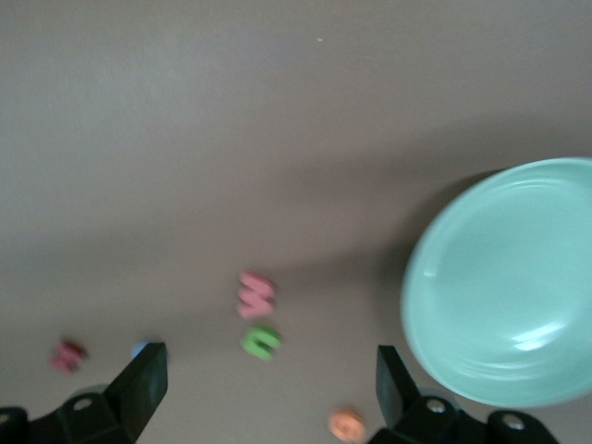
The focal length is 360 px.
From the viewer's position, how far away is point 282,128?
25.4cm

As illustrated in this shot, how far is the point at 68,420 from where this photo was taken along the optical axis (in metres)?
0.10

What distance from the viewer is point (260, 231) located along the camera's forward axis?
27.4 centimetres

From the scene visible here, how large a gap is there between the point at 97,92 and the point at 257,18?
122 mm

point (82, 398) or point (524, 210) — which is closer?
point (82, 398)

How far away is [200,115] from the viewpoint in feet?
0.83

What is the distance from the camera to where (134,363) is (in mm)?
130

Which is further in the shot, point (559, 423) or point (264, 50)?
point (559, 423)

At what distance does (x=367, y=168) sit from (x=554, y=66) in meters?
0.14

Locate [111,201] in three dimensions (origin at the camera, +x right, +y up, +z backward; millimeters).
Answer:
(-141, 17, -269)

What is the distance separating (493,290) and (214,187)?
230mm

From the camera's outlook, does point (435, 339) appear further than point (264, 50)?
Yes

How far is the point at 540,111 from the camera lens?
24.8 cm

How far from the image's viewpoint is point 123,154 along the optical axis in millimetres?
260

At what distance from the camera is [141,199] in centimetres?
26.8

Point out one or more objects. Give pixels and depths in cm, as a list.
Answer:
- green plate (508, 281): 27.7 cm

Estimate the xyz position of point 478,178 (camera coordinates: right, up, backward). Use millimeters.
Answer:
(132, 33, -261)

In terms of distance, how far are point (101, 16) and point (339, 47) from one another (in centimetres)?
16.0
